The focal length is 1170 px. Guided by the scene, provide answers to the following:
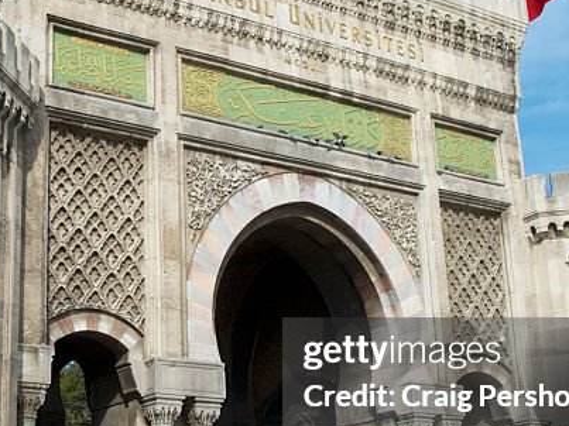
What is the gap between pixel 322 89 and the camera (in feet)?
72.5

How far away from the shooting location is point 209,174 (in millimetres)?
20087

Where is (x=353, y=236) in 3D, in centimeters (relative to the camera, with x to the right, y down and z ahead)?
(126, 43, 2198)

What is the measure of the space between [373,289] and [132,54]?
6495 millimetres

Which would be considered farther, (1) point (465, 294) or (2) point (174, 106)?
(1) point (465, 294)

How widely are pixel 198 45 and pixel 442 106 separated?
602cm

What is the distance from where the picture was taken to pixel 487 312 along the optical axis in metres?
23.8

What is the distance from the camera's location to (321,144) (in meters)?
21.8

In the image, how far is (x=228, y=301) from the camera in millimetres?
26121

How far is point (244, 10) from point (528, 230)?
7.91 meters

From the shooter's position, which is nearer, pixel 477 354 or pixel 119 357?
pixel 119 357

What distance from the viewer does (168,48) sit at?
790 inches

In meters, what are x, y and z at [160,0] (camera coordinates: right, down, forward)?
(-2.14, -3.67, 20.06)

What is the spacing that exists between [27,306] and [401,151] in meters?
9.08

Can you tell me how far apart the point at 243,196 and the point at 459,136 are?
614 cm

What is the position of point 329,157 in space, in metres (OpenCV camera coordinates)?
(0.82, -1.03, 21.81)

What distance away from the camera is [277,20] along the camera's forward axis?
71.6 ft

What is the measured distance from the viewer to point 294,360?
25.3m

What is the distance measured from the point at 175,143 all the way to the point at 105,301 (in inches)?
122

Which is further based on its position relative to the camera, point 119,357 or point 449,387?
point 449,387

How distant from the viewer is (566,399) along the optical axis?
23.8m
